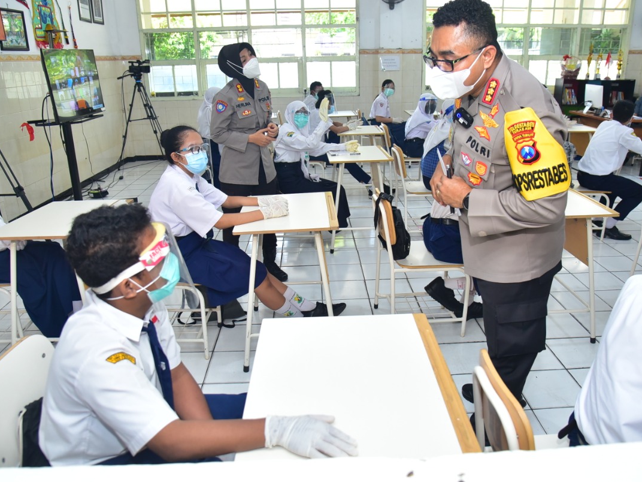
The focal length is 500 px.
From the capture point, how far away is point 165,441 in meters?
1.08

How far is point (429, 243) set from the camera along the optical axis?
8.62ft

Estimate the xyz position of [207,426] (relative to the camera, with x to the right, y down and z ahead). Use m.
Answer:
(-0.25, 0.41, 1.12)

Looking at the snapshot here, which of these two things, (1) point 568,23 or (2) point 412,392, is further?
(1) point 568,23

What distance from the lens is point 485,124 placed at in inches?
59.1

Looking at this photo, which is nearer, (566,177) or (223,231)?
(566,177)

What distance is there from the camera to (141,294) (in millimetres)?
1231

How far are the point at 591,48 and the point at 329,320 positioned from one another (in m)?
8.56

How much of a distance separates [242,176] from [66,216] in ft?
3.67

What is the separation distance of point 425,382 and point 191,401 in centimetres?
66

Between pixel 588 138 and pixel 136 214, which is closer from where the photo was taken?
pixel 136 214

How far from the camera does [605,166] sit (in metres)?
3.99

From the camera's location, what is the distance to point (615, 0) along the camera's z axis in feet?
26.0

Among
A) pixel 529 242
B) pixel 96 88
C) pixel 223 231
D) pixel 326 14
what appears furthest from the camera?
pixel 326 14

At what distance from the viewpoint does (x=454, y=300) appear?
295cm

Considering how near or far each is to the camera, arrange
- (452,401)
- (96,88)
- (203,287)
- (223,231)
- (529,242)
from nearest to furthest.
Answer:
(452,401), (529,242), (203,287), (223,231), (96,88)

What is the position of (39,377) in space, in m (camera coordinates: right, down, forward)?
(-0.74, 0.36, 1.34)

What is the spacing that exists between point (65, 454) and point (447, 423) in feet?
2.87

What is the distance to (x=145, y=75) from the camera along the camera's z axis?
8021 mm

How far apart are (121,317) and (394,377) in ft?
2.27

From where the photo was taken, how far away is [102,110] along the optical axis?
21.8 ft

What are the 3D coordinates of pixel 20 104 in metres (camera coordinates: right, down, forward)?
(-3.05, -1.38, 5.09)

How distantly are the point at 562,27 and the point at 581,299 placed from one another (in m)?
6.88
